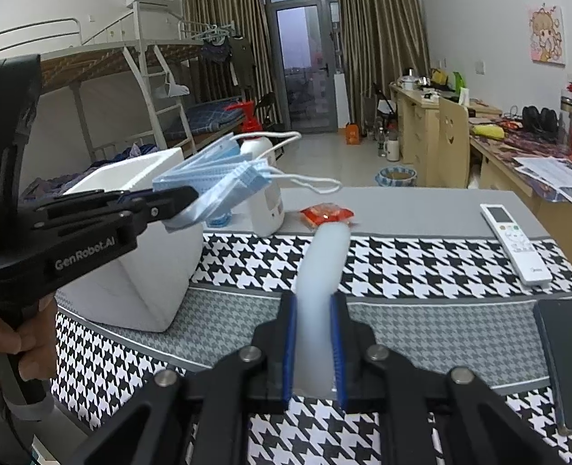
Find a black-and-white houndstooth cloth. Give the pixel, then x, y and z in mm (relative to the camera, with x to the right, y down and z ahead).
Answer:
(403,255), at (152, 31, 339)

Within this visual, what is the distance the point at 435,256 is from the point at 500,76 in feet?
5.83

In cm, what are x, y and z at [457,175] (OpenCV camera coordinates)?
(67.6, -22.6, 93.8)

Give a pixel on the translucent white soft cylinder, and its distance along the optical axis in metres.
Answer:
(321, 283), 0.122 metres

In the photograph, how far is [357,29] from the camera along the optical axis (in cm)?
275.8

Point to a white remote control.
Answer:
[516, 242]

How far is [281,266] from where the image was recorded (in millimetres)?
362

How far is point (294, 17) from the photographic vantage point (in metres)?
2.99

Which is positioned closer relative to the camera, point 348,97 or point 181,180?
point 181,180

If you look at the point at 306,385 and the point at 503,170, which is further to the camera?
the point at 503,170

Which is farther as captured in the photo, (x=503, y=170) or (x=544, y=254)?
(x=503, y=170)

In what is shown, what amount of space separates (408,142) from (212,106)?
8.203 ft

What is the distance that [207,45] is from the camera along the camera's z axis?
94.50 inches

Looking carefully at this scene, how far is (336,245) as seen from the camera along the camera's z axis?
14.6 centimetres

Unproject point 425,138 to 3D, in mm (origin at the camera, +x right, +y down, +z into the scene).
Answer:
(878, -601, 1539)

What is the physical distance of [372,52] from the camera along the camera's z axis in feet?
9.49

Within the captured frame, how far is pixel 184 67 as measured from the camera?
3.42 metres

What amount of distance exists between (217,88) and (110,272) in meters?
4.09

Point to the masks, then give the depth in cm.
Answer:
(217, 187), 18.0 cm

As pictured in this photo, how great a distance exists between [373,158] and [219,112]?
198.1 centimetres

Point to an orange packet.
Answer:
[327, 213]

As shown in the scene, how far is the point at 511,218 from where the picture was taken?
329mm

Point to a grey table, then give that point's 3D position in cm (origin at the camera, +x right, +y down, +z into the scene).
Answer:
[403, 210], at (19.2, -3.6, 42.7)
